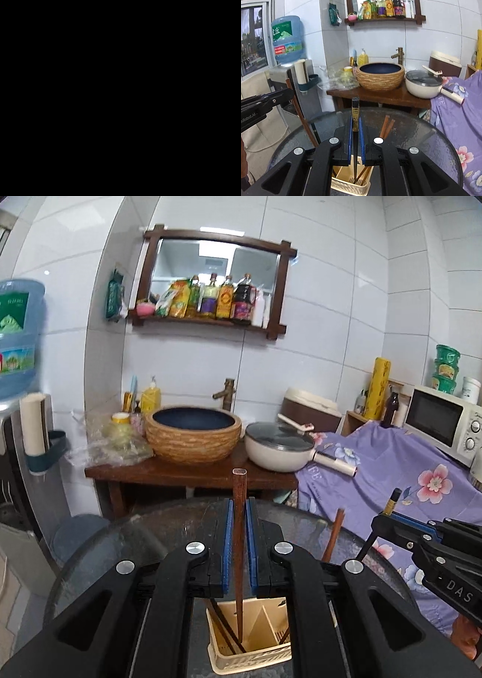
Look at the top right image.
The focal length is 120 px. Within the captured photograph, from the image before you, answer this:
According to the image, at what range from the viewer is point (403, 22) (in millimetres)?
843

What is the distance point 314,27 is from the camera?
2.445 feet

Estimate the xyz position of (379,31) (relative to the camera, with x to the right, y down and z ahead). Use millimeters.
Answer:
(181, -626, 968)

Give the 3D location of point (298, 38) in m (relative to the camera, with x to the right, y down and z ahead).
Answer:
(-0.504, -0.468, 0.736)

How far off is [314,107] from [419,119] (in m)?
0.911

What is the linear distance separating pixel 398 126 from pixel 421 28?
878 mm

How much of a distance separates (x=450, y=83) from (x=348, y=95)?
76.2 cm

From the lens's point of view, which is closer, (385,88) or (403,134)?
(403,134)

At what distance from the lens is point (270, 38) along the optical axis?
29.10 inches

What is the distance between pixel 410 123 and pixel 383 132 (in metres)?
0.397

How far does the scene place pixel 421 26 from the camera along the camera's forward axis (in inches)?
31.68

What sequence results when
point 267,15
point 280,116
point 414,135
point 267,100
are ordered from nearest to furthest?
1. point 267,100
2. point 414,135
3. point 267,15
4. point 280,116

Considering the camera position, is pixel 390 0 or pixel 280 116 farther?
pixel 280 116

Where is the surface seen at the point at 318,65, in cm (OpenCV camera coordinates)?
(-36.2, -27.0, 91.0)

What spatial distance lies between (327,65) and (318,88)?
10.33 inches

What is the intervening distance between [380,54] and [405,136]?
0.853 m

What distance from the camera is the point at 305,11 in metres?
0.686

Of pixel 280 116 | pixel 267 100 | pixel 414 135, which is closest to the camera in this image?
pixel 267 100

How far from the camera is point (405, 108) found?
77.4 centimetres

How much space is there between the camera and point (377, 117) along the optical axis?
0.606 m

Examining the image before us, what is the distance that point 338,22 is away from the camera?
80.6 centimetres

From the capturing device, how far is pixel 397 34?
0.925 meters
